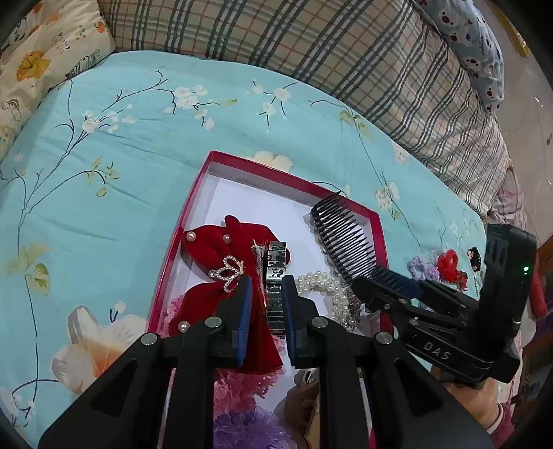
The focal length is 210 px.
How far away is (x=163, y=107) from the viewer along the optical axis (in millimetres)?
206

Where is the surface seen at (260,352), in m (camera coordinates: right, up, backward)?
(-0.003, -0.073, -0.107)

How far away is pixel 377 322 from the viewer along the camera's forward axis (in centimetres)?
18.7

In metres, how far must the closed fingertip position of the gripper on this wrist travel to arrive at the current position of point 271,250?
0.04

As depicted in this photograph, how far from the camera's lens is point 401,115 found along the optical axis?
0.33m

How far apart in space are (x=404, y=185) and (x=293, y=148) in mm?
240

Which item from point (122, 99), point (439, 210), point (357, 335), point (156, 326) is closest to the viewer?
point (357, 335)

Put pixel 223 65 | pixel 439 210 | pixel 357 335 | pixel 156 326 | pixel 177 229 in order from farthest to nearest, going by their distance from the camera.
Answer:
pixel 439 210, pixel 223 65, pixel 177 229, pixel 156 326, pixel 357 335

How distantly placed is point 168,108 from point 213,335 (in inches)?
9.76

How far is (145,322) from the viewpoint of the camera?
0.13m

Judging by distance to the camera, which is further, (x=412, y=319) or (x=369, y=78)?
(x=369, y=78)

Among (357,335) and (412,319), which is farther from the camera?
(412,319)

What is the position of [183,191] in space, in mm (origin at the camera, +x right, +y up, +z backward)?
(-77, 32, -186)

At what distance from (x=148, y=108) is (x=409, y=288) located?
0.34 m

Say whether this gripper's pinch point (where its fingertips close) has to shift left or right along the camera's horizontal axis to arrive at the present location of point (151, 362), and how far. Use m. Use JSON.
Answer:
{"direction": "left", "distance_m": 0.038}

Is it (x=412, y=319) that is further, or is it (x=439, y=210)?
(x=439, y=210)

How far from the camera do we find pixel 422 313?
11.4cm

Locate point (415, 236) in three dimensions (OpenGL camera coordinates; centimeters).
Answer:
(26.0, -1.9, -30.4)

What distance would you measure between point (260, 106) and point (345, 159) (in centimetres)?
14.0

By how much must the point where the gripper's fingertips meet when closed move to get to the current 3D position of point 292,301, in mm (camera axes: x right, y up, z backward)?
(12, 1, 39)

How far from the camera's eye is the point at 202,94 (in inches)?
9.11

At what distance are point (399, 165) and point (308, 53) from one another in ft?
0.88

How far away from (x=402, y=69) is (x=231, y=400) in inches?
19.93

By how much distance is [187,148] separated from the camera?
20.4 cm

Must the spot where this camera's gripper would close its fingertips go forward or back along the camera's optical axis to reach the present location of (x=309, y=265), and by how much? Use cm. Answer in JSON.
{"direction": "forward", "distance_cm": 7.0}

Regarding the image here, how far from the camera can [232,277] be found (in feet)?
0.46

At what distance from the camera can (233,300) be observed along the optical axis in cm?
9.4
